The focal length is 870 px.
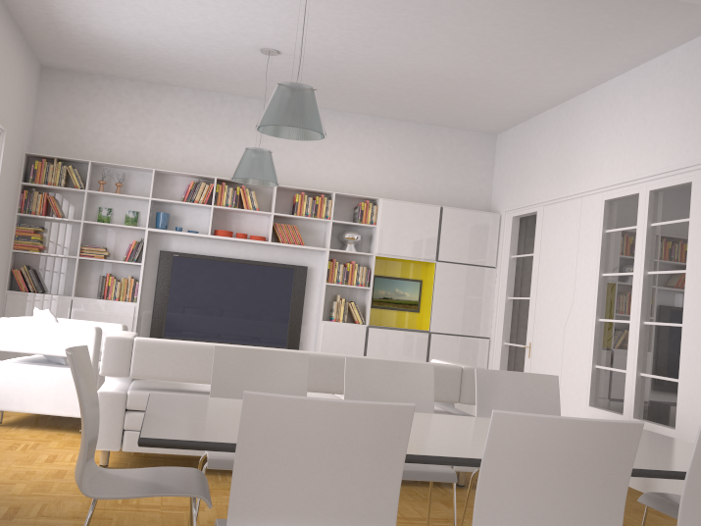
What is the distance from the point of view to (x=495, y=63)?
7749mm

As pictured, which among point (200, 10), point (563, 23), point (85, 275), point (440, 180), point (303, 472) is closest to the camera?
point (303, 472)

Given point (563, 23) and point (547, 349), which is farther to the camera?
point (547, 349)

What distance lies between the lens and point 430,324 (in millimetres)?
10057

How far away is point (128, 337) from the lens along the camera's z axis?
5.71 metres

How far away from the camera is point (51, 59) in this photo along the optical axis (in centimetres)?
930

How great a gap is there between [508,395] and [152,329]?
5.87 m

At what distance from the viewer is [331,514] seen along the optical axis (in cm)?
241

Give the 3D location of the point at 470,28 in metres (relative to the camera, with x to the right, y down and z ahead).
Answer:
(0.96, -1.88, 6.91)

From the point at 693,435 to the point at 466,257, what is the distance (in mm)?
4381

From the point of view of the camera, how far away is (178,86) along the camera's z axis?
391 inches

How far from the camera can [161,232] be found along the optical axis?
9502 mm

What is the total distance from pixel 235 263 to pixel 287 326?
92 centimetres

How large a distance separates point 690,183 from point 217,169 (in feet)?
17.8

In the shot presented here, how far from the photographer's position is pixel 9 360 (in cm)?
709

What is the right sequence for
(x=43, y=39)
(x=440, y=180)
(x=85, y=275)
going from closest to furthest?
1. (x=43, y=39)
2. (x=85, y=275)
3. (x=440, y=180)

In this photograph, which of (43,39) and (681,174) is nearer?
(681,174)

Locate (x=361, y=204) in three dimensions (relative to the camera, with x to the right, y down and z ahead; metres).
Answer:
(0.13, -0.67, 10.02)

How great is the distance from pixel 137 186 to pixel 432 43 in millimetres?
4005

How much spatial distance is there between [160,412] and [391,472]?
114cm

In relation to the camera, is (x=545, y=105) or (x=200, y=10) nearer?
(x=200, y=10)

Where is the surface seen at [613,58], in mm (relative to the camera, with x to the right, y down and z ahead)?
(2228, -1733, 7260)

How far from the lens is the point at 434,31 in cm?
707
